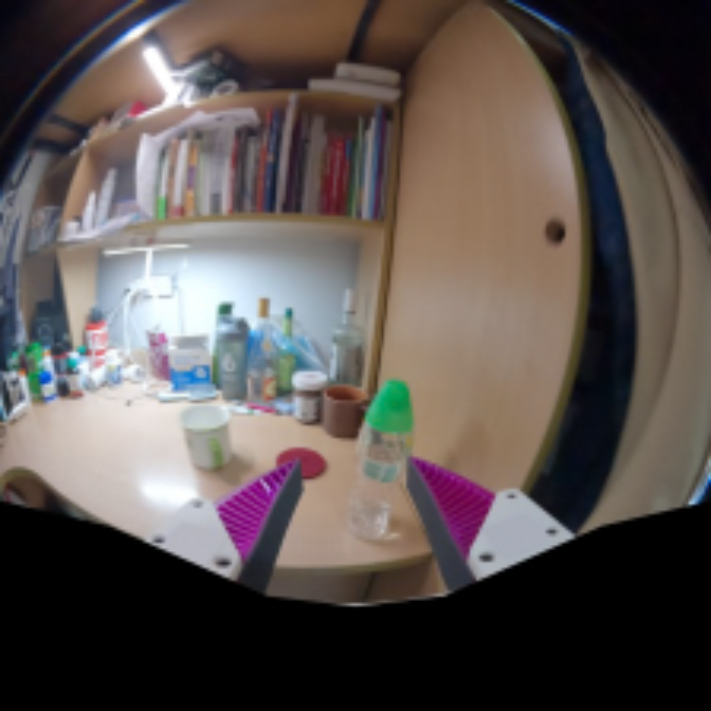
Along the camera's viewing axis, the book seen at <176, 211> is 47.6 centimeters out.
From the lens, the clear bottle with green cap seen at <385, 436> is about 28.6 centimeters away.
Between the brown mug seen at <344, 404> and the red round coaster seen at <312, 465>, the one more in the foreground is the red round coaster.
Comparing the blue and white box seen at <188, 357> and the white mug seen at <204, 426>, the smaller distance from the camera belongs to the white mug.
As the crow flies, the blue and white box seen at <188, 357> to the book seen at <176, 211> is 39.8 centimeters.
